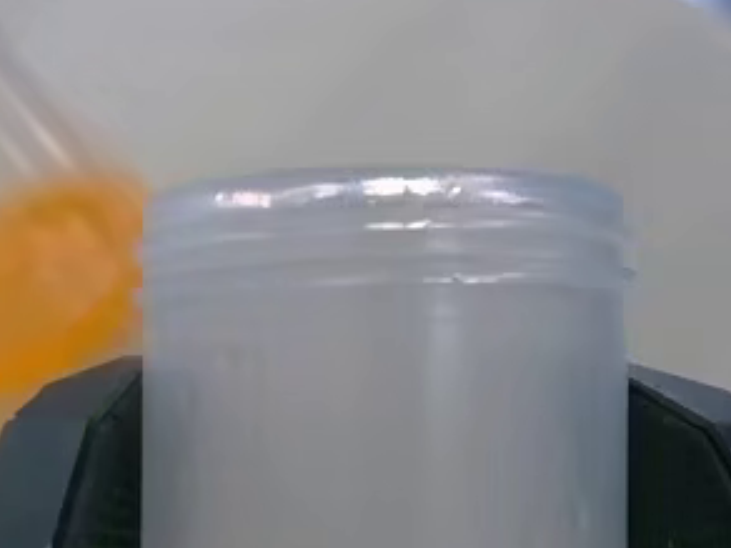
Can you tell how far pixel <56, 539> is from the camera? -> 0.068 m
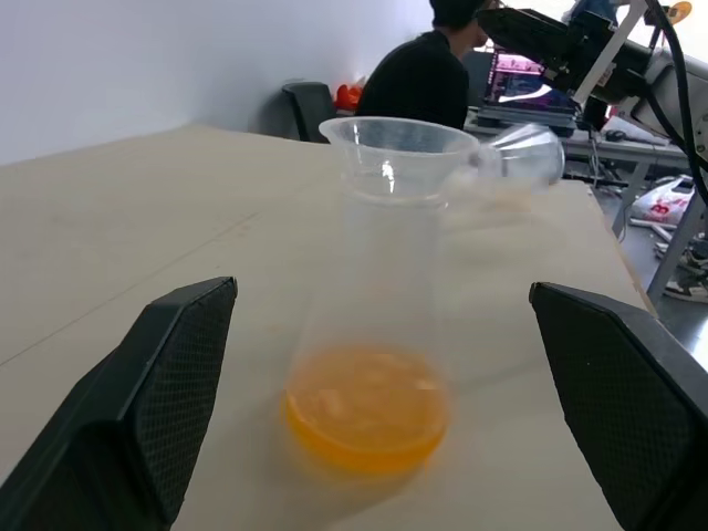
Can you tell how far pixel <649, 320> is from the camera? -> 0.071 m
